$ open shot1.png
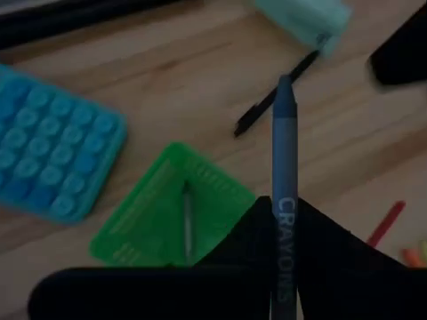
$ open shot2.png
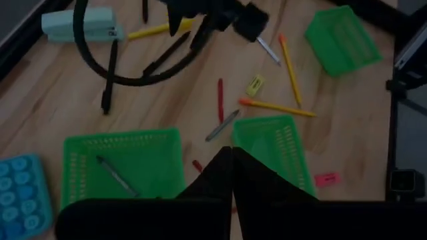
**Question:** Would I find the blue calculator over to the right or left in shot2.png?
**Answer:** left

